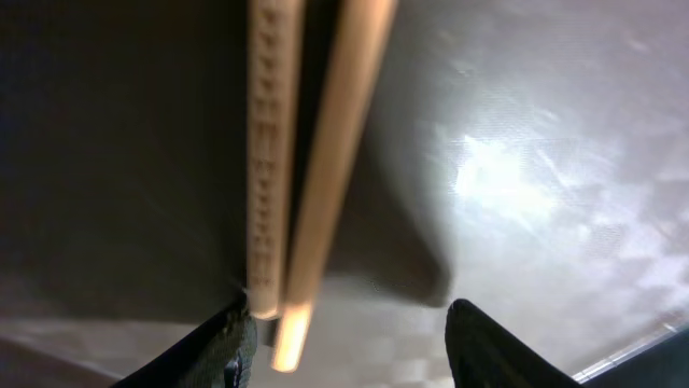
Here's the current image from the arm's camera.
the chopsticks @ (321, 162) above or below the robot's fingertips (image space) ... above
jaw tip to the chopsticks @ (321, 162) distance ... 0.047 meters
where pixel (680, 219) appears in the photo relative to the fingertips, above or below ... above
